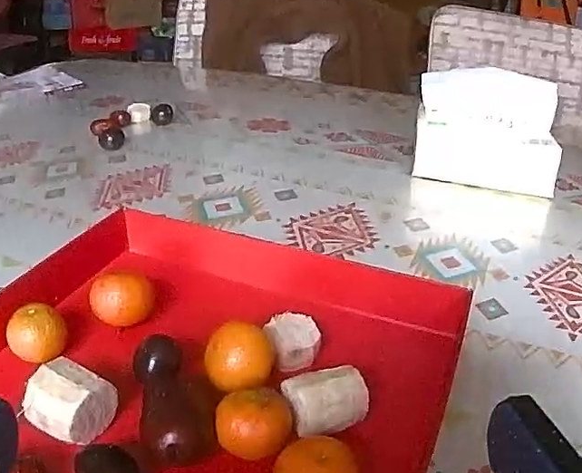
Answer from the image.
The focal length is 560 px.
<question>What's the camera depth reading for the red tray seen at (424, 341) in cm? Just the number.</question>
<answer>30.7</answer>
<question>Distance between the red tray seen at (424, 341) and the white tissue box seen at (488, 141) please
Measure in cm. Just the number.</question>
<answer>24.5</answer>
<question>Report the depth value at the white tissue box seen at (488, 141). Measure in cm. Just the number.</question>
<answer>47.7</answer>
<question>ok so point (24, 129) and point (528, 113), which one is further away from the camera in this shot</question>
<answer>point (24, 129)</answer>
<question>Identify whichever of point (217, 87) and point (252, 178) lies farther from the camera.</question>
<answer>point (217, 87)</answer>
